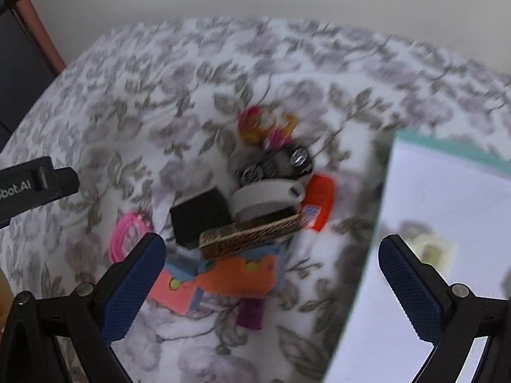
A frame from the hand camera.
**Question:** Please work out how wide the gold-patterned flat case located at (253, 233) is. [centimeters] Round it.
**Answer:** 2

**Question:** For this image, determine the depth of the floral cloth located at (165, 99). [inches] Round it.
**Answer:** 14

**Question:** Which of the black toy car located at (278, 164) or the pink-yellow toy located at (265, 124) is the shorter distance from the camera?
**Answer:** black toy car

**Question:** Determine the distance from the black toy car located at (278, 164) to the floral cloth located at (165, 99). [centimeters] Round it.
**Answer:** 23

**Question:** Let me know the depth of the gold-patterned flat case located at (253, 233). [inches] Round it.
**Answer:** 8

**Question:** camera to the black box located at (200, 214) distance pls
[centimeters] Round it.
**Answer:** 21

